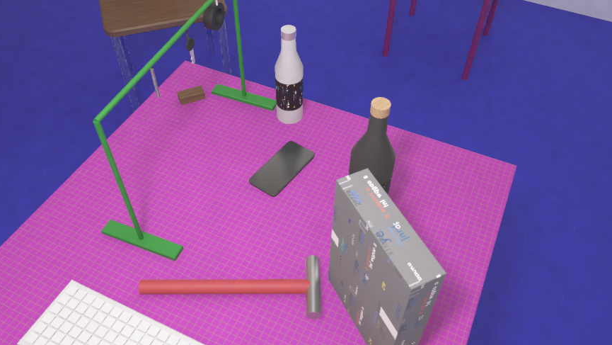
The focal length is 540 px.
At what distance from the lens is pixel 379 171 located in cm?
89.0

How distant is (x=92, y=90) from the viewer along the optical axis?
2353mm

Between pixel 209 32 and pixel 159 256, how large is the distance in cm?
165.0

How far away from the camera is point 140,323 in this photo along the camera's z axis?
0.893 meters

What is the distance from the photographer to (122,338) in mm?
872

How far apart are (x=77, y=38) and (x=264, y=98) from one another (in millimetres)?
1738

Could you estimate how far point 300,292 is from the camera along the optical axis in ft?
3.061

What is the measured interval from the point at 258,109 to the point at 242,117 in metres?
0.046

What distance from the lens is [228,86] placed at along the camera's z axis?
1293 mm

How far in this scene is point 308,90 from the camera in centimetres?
236.8

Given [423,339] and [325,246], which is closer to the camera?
[423,339]

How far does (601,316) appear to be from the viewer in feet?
5.514

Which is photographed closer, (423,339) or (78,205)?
(423,339)

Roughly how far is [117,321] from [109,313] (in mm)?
24

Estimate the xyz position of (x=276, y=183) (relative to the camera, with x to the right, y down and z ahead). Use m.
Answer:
(-0.059, 0.023, 1.101)

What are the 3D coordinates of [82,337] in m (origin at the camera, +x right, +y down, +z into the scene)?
(-0.362, 0.267, 0.872)

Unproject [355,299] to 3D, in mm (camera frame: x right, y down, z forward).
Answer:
(79, 202, 861)

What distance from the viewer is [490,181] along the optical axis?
3.681ft

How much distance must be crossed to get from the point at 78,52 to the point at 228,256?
1.928 m

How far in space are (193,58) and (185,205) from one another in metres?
0.289
